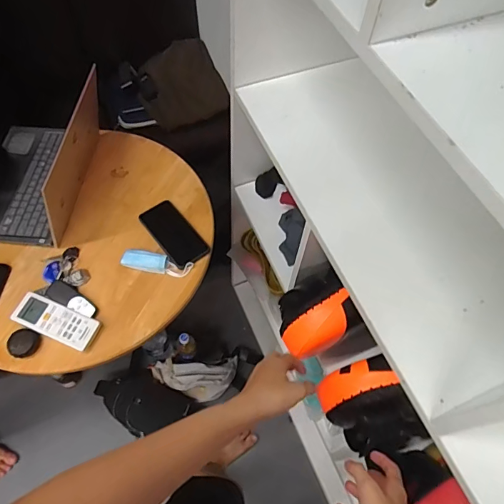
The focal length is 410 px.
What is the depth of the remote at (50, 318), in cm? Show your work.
Opposite edges: (18, 305), (93, 338)
Physical span across the line of sight ≈ 15.4 cm
Span in the image = √((93 − 18)² + (338 − 305)²) = 82 px
Distance = focal length × physical span / span in the image = 410 × 15.4 / 82 = 77.0 cm
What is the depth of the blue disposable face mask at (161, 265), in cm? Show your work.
Opposite edges: (121, 256), (190, 270)
Physical span across the line of sight ≈ 14.3 cm
Span in the image = √((190 − 121)² + (270 − 256)²) = 70 px
Distance = focal length × physical span / span in the image = 410 × 14.3 / 70 = 83.8 cm
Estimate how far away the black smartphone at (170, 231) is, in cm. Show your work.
Opposite edges: (153, 206), (195, 262)
Physical span across the line of sight ≈ 14.9 cm
Span in the image = √((195 − 153)² + (262 − 206)²) = 70 px
Distance = focal length × physical span / span in the image = 410 × 14.9 / 70 = 87.3 cm
